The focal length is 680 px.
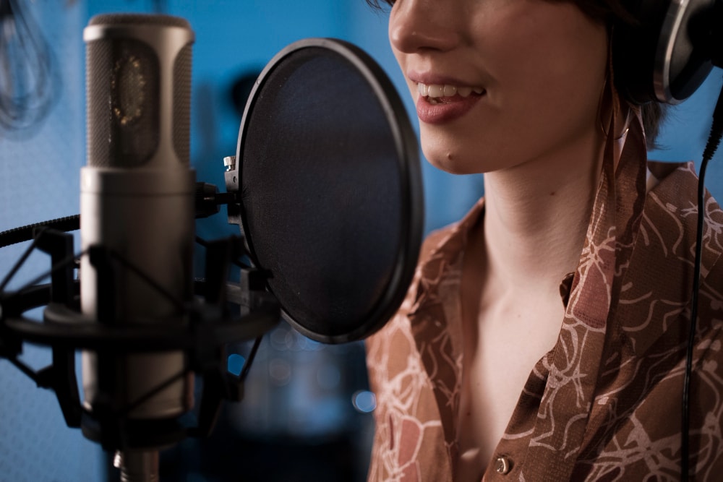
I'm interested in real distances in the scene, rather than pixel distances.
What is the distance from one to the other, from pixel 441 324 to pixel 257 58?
1.53m

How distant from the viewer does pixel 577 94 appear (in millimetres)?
837

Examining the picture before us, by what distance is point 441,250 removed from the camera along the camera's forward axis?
1.21 metres

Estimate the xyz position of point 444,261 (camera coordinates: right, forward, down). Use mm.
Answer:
(145, 1194, 37)

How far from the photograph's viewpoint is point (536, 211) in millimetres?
989

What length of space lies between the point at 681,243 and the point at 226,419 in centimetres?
178

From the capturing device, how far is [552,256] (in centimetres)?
102

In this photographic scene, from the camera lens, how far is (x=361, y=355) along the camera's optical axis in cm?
245

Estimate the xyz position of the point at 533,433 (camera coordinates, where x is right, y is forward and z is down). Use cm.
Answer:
(21, 85, 24)

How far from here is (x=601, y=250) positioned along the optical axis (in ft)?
2.85

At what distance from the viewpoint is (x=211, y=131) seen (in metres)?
2.34

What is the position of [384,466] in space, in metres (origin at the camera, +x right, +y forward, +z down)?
(0.04, 1.13, 0.37)

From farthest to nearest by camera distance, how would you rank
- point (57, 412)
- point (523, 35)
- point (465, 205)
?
point (465, 205)
point (57, 412)
point (523, 35)

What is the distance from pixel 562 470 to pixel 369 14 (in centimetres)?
181

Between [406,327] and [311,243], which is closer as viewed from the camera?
[311,243]

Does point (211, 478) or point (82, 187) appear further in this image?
point (211, 478)

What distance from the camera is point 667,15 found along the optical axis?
73 cm

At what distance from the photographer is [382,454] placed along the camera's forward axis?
3.78 feet

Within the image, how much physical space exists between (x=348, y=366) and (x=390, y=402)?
1.27m

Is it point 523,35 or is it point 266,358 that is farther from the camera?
point 266,358

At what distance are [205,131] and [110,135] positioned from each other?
1983 millimetres

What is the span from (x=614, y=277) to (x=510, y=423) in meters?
0.23

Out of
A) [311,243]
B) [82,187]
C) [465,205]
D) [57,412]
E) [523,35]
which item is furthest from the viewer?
[465,205]
